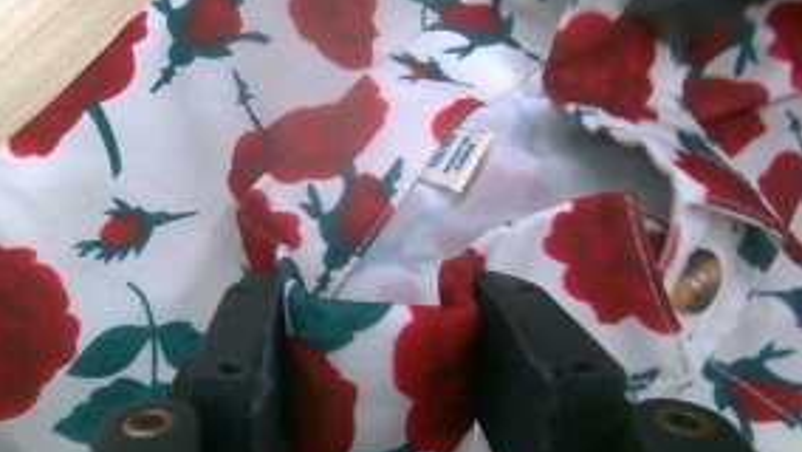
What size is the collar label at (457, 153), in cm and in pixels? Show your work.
Real size ≈ 1.2 cm
Edges: (442, 188), (467, 131)
Size in the image = √((467 - 442)² + (188 - 131)²) = 62 px
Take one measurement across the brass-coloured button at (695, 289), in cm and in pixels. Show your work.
Real size ≈ 1.5 cm
Edges: (683, 311), (715, 254)
Size in the image = √((715 - 683)² + (311 - 254)²) = 65 px
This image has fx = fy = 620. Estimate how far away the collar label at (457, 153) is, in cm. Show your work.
Distance from the camera = focal length × real size / size in the image = 620 × 1.2 / 62 = 12.0 cm
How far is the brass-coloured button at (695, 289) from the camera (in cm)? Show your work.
Distance from the camera = focal length × real size / size in the image = 620 × 1.5 / 65 = 14.3 cm
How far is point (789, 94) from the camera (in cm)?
15.2
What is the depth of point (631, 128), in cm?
12.8
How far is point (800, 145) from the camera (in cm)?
15.1
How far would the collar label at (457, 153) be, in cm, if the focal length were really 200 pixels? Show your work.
Distance from the camera = focal length × real size / size in the image = 200 × 1.2 / 62 = 3.9 cm
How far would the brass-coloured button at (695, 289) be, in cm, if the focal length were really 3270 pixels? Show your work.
Distance from the camera = focal length × real size / size in the image = 3270 × 1.5 / 65 = 75.5 cm
